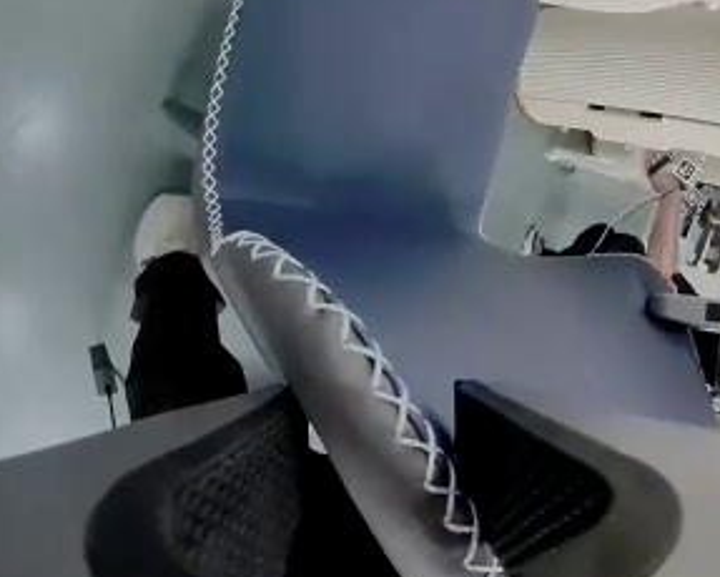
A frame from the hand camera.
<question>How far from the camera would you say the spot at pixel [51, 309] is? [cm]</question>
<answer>60.7 cm</answer>
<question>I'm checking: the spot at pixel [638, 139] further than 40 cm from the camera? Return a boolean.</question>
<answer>true</answer>
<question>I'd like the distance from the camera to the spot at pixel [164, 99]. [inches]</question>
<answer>21.9 in</answer>
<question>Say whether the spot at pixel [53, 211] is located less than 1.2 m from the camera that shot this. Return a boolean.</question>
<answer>true</answer>
